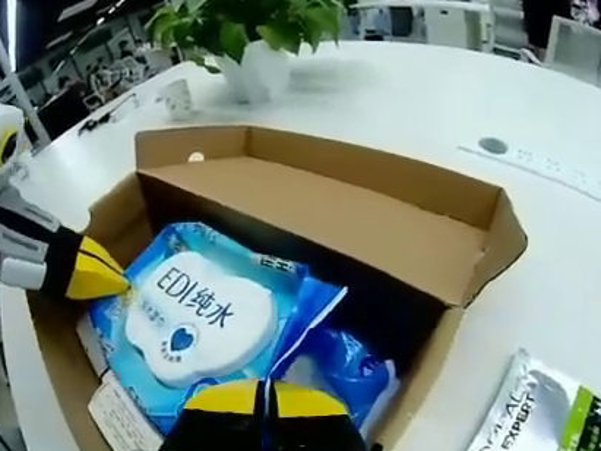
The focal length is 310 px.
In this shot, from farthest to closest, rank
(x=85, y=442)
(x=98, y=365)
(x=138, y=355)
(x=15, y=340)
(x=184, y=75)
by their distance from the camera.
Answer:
(x=184, y=75)
(x=15, y=340)
(x=98, y=365)
(x=138, y=355)
(x=85, y=442)

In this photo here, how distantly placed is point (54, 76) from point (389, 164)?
6.552 metres

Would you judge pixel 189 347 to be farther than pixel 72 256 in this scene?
No

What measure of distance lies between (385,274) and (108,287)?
176 millimetres

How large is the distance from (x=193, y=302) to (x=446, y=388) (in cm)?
16.5

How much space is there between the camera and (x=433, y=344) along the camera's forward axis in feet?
0.337

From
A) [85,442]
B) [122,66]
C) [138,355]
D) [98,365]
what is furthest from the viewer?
[122,66]

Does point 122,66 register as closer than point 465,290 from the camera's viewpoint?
No

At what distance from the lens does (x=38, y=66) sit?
12.023 ft

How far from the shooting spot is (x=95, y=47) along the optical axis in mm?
4222

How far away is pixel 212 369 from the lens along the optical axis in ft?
0.416

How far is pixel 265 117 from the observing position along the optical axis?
52.3 cm

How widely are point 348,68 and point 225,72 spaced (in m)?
0.295

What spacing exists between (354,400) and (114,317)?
0.159 metres

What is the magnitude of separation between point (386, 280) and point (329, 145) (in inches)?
7.94

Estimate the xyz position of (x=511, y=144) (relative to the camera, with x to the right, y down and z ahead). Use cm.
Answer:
(28.4, -10.8, 33.3)

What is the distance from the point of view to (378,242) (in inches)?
6.47

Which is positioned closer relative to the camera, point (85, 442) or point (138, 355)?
point (85, 442)

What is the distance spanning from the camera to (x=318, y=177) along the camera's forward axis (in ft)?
0.998

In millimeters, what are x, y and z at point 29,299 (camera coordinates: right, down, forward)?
(-206, 56, 165)

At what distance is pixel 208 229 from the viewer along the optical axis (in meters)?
0.203

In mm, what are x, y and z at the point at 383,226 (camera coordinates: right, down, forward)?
(54, 0, 194)

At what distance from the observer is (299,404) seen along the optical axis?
3.31 inches
